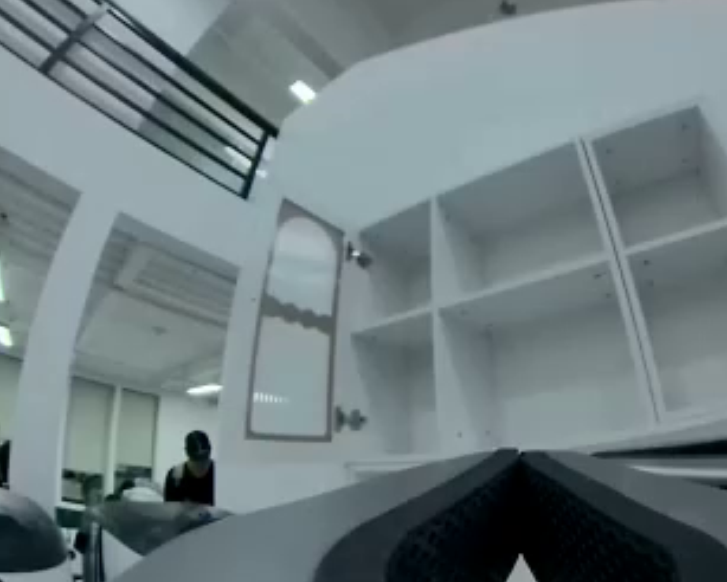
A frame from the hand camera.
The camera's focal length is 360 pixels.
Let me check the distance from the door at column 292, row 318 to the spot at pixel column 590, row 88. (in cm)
118.9
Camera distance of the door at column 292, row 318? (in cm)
86.4
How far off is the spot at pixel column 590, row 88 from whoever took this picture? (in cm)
95.0
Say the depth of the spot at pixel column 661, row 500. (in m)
0.055
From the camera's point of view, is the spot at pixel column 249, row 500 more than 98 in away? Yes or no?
No
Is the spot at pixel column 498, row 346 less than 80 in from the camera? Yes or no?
Yes
